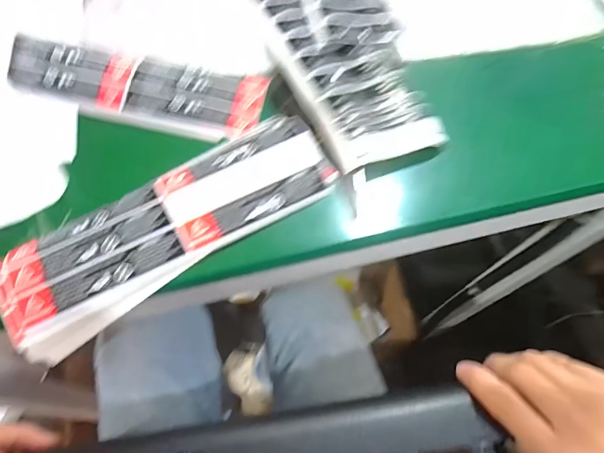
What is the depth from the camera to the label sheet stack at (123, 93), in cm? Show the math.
Opposite edges: (8, 66), (262, 109)
Actual span across the line of sight ≈ 23.6 cm
Span in the image = √((262 − 8)² + (109 − 66)²) = 258 px
Focal length ≈ 370 px
Depth = focal length × actual span / span in the image = 370 × 23.6 / 258 = 33.8 cm
